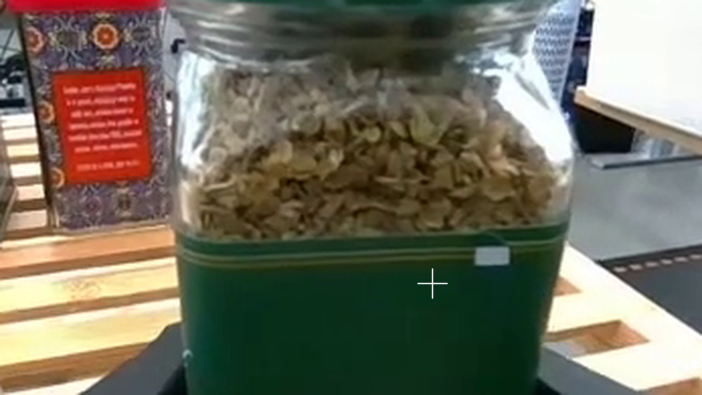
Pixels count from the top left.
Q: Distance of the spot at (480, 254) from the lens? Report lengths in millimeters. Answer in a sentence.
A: The spot at (480, 254) is at a depth of 67 millimetres.
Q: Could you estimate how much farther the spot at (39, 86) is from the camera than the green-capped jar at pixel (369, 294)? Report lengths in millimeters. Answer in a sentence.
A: Subtracting the depth of the green-capped jar at pixel (369, 294) from that of the spot at (39, 86) gives 130 millimetres.
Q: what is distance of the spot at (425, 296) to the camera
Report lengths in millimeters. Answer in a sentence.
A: The spot at (425, 296) appears at a camera distance of 67 millimetres.
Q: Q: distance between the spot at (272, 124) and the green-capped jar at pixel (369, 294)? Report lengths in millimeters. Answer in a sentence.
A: Between the spot at (272, 124) and the green-capped jar at pixel (369, 294), the distance is 19 millimetres.
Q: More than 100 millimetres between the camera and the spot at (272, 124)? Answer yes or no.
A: No
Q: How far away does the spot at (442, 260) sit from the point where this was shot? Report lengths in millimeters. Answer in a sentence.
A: Measured from the camera, the spot at (442, 260) is 66 millimetres away.
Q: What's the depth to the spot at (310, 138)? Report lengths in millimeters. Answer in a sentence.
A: In this image, the depth of the spot at (310, 138) is roughly 61 millimetres.
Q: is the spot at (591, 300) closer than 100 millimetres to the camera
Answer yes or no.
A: No
